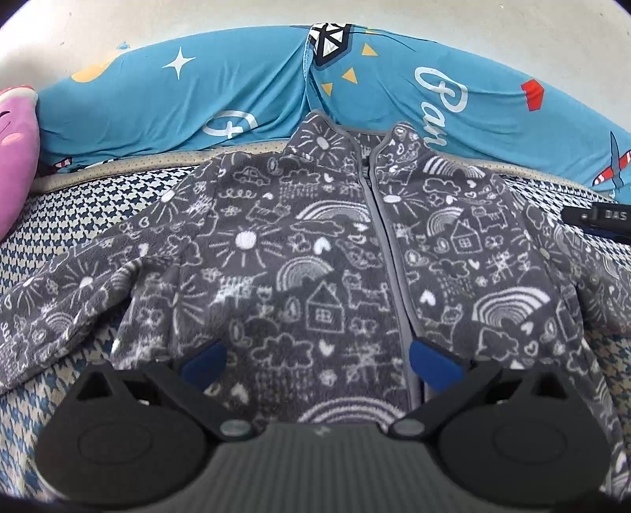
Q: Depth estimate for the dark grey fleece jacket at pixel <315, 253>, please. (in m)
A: 0.217 m or so.
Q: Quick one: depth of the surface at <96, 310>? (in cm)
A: About 16.0 cm.
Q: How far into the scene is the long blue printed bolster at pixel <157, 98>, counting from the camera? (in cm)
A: That's 31.1 cm.
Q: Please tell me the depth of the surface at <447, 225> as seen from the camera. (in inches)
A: It's roughly 10.1 in from the lens.
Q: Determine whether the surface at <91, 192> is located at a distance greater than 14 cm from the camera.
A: yes
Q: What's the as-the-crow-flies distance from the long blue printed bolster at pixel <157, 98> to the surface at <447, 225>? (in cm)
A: My estimate is 40.4 cm.
